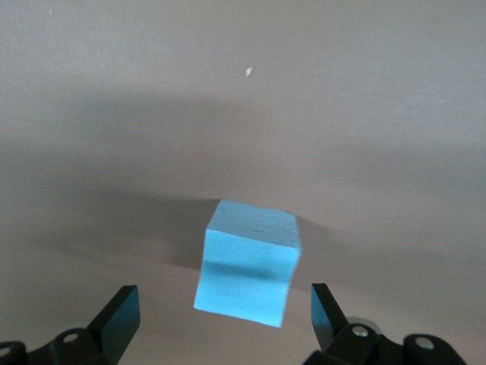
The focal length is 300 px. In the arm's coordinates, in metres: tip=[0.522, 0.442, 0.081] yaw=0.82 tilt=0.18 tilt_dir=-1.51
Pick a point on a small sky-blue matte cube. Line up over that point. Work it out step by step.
Small sky-blue matte cube: pixel (248, 262)
Where the gripper would land: (230, 272)
Offset right in the picture ≈ 0.011 m
Offset up in the picture ≈ 0.007 m
Picture right, in the arm's axes = (cos(yaw), sin(yaw)) = (cos(0.82), sin(0.82)) = (0.682, 0.731)
Picture up, in the arm's axes = (-sin(yaw), cos(yaw)) = (-0.731, 0.682)
Move = offset right × picture right + offset up × picture up = 0.011 × (0.682, 0.731) + 0.007 × (-0.731, 0.682) = (0.002, 0.013) m
Target = tip + move = (0.522, 0.442) + (0.002, 0.013) = (0.524, 0.455) m
Length of the move = √(0.002² + 0.013²) = 0.013 m
Lined up to begin with (within 0.02 m)? 0.013 < 0.02, so yes
